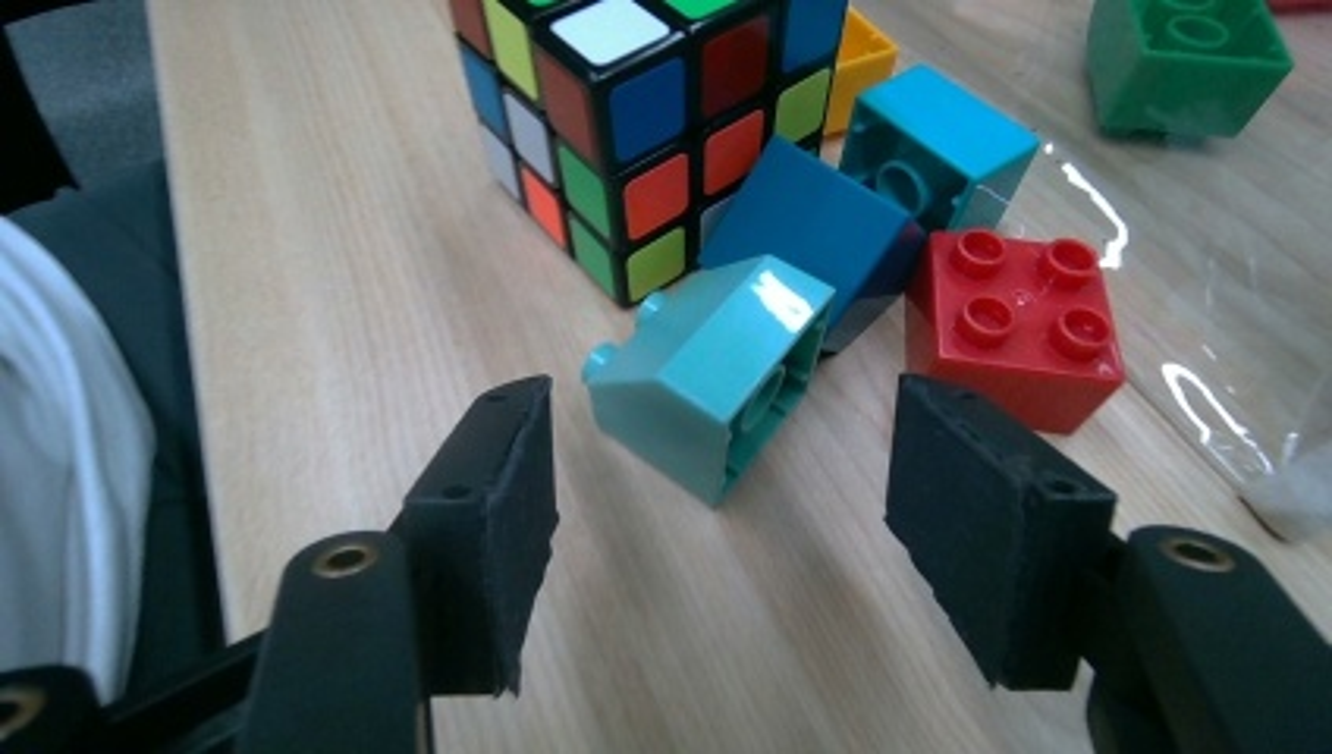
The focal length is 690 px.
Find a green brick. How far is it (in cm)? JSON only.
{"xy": [1185, 61], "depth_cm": 15.7}
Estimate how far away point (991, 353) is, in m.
0.119
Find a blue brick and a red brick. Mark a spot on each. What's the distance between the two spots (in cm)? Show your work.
Blue brick: pixel (808, 221), depth ≈ 12.7 cm
Red brick: pixel (1019, 322), depth ≈ 12.2 cm
Gap across the image ≈ 4.1 cm
Depth gap = 12.7 − 12.2 = 0.5 cm
Distance = √(gap across the image² + depth gap²) = √(4.1² + 0.5²) = 4.1 cm
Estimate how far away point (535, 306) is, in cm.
15.0
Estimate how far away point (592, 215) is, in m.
0.131
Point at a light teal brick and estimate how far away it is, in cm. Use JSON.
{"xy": [714, 378], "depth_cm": 10.2}
